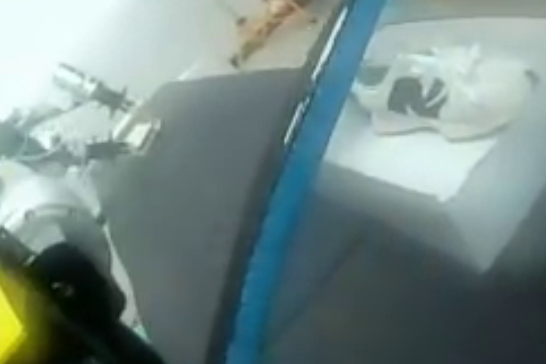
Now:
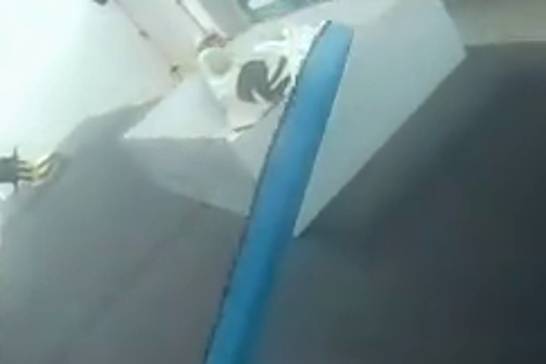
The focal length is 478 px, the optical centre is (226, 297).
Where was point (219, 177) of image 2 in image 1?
[409, 213]
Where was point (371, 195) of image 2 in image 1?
[543, 239]
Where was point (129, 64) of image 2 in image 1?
[195, 19]
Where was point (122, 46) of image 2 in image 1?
[185, 2]
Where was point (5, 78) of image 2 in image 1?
[70, 45]
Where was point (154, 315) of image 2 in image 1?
[350, 334]
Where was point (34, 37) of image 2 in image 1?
[95, 3]
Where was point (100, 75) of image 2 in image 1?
[167, 34]
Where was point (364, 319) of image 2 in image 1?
out of view
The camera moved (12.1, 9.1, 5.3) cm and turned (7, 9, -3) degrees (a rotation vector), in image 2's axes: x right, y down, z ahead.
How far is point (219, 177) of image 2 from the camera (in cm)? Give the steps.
Match in image 1: (409, 213)
Lens distortion: too large to triangulate
Depth by eye ~ 43.3 cm
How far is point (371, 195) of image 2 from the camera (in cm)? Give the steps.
Match in image 1: (543, 239)
Lens distortion: too large to triangulate
Depth by eye ~ 36.8 cm
